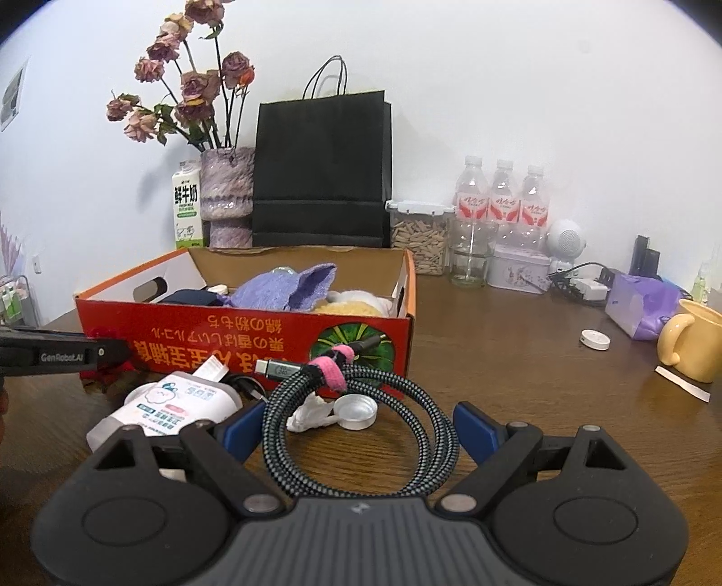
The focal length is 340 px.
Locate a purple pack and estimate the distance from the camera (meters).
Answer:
(641, 304), 0.343 meters

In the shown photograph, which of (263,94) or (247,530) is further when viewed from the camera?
(263,94)

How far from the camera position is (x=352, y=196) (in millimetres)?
553

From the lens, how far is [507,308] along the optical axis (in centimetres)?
44.9

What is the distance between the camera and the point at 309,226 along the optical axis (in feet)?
1.94

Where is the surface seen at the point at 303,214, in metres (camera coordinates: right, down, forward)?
(-0.107, -0.204, 0.585)

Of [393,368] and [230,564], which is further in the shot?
[393,368]

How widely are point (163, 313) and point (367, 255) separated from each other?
0.879 ft

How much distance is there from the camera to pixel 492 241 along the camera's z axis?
1.796 feet

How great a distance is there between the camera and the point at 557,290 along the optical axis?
21.08 inches

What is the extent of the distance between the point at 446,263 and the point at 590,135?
1.441 feet

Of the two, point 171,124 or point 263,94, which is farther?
point 263,94

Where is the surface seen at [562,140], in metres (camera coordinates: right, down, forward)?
(0.406, -0.377, 0.515)

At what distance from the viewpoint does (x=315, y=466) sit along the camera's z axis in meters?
0.19

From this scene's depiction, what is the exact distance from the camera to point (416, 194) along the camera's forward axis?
635 mm

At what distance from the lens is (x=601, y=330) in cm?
38.3

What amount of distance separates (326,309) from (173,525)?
0.23 metres

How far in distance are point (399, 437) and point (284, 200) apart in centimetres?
50.9
